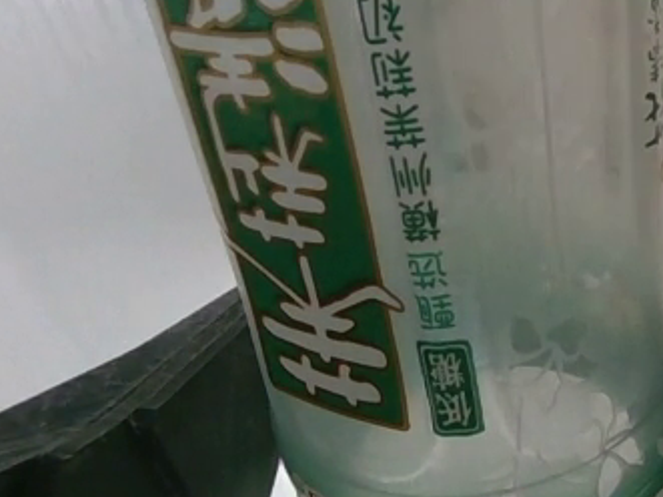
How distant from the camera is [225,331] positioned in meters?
0.123

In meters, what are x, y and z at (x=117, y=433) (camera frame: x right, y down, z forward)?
(-0.020, 0.018, 0.090)

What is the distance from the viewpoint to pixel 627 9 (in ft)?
0.278

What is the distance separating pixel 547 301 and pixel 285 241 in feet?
0.095

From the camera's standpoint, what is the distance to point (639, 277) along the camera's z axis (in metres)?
0.098

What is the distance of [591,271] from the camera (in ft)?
0.308

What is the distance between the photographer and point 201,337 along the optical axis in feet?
0.396

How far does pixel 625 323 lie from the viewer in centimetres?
9.8

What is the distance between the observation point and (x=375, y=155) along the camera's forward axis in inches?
3.37

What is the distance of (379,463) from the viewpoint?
105 millimetres

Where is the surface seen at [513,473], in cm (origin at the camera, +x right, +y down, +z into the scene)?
(2.2, 2.7, 10.2)

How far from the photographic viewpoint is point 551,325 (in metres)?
0.095

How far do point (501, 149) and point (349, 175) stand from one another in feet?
0.050

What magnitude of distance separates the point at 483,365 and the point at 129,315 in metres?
0.136

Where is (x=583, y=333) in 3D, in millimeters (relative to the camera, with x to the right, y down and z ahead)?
(29, 10, 97)

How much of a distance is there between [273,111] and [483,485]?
50 mm

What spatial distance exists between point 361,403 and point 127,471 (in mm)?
26
